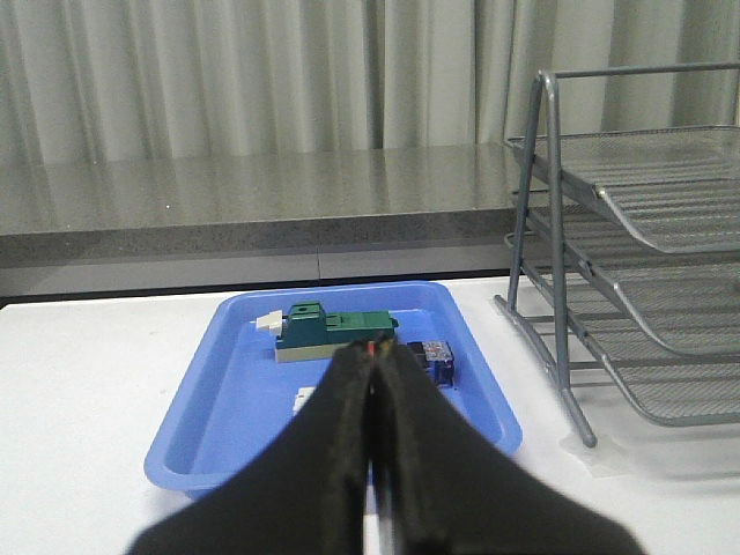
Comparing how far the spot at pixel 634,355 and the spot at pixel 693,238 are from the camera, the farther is the spot at pixel 634,355.
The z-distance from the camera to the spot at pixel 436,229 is 29.3 inches.
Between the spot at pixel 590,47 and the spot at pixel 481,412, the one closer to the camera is the spot at pixel 481,412.
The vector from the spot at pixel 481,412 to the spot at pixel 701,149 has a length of 17.3 inches.
